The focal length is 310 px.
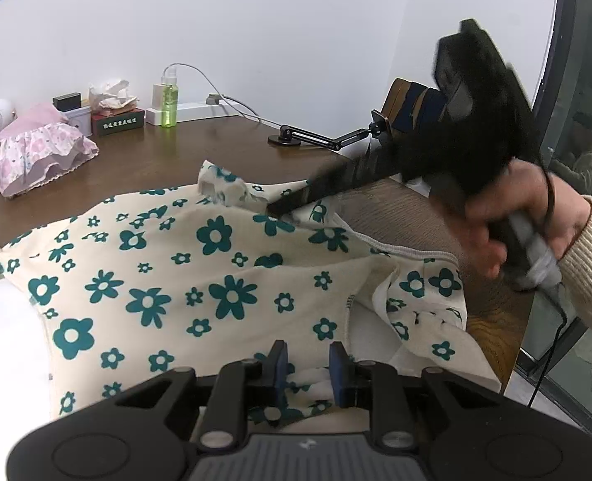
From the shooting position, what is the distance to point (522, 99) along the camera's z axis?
128mm

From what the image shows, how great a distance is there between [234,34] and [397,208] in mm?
624

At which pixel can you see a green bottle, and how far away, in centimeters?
[168, 105], 54.4 centimeters

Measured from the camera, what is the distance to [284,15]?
700 millimetres

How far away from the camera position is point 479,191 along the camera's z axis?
0.159 m

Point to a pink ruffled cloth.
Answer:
(39, 159)

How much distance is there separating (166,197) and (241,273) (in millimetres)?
123

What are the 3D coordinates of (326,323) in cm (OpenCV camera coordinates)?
(1.9, 5.2, 18.8)

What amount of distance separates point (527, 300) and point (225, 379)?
0.343 meters

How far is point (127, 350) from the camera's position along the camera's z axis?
0.147 metres

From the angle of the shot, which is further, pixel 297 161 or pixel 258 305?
pixel 297 161

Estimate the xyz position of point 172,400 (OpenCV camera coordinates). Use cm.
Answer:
(-3.4, 4.2, 7.0)

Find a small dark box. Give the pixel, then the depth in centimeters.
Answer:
(117, 119), 50.6 centimeters

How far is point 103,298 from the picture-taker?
0.567 ft

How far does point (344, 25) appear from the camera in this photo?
84.4 cm

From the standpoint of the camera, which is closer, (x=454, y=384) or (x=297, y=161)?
(x=454, y=384)

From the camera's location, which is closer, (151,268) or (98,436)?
(98,436)

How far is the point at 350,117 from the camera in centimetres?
110.1

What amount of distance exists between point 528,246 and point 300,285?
6.41 inches

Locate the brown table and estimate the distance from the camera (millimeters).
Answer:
(151,163), 397 millimeters

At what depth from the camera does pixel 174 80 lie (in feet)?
1.726
